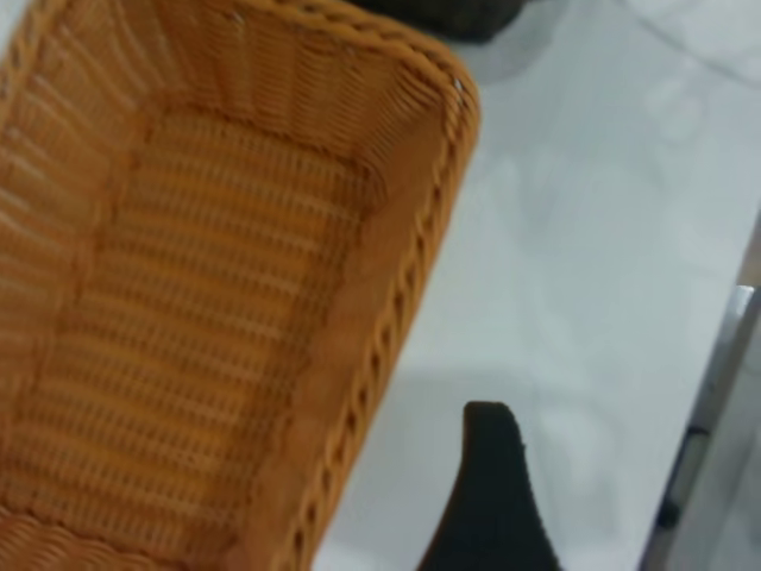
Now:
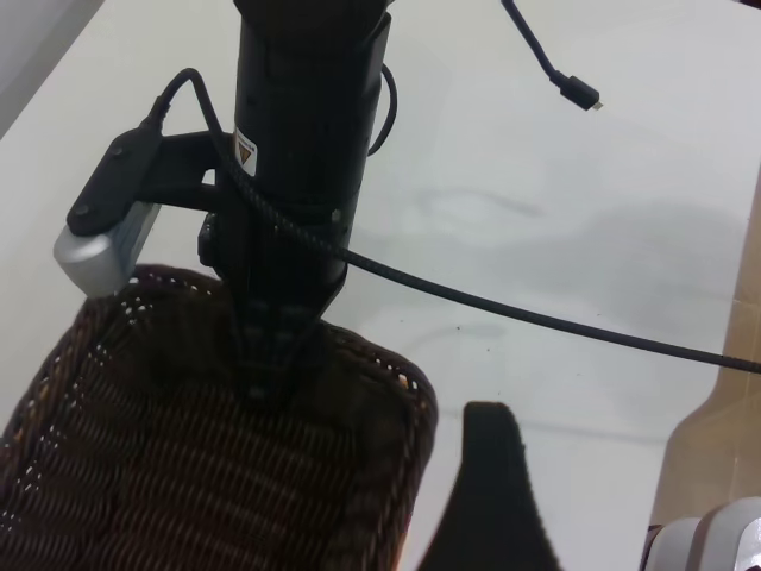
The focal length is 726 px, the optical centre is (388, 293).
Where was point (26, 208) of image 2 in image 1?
out of view
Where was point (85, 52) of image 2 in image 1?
out of view
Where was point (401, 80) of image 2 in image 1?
out of view
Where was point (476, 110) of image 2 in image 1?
out of view
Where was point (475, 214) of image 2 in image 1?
out of view
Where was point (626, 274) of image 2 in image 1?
out of view
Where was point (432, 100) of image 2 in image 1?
out of view
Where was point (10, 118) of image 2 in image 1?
out of view
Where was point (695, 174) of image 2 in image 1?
out of view
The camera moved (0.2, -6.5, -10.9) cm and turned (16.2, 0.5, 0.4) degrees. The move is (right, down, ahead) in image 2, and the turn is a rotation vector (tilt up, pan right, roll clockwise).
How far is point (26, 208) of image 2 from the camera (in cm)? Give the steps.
Match in image 1: out of view, so can't triangulate
Depth by eye ≈ 56.2 cm
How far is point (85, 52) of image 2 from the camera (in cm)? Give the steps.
Match in image 1: out of view, so can't triangulate
Depth by eye ≈ 63.0 cm
